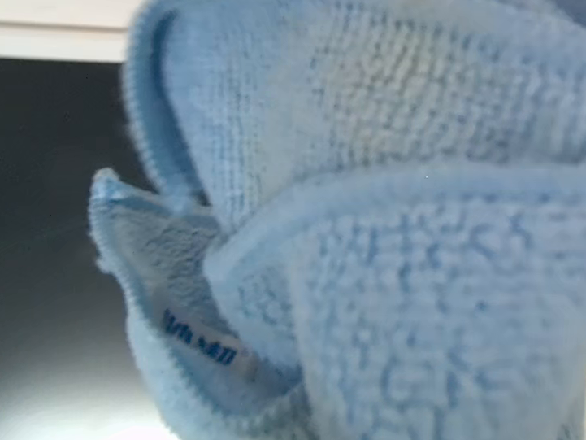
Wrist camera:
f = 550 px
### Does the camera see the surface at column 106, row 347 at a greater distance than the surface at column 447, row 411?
Yes

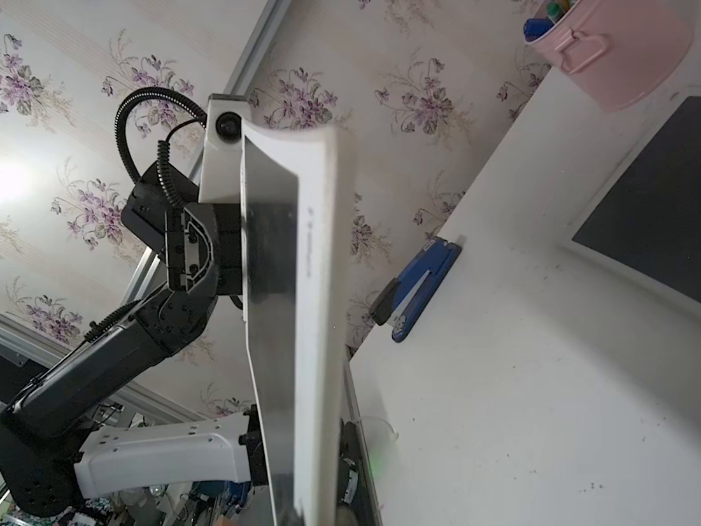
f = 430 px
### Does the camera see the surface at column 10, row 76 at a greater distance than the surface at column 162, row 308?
Yes

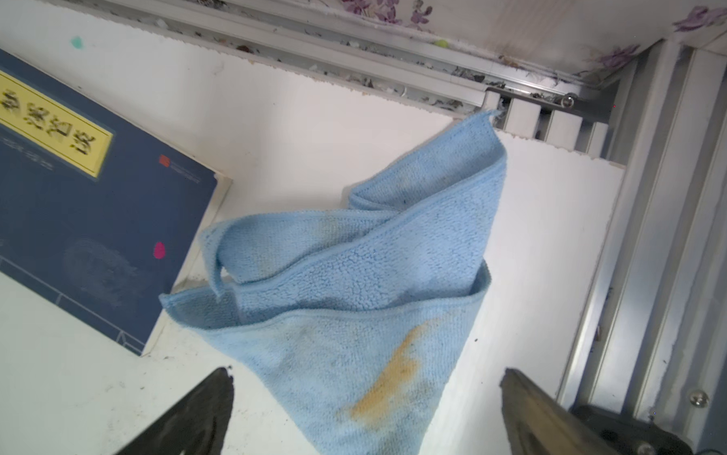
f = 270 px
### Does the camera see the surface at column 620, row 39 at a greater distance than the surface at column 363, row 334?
Yes

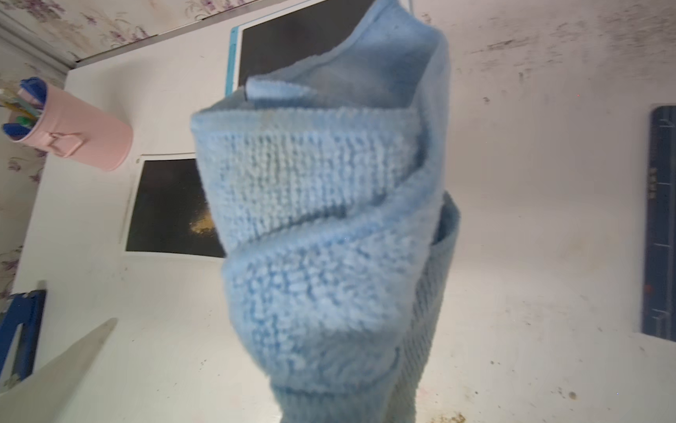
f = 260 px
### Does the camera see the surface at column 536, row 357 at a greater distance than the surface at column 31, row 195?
No

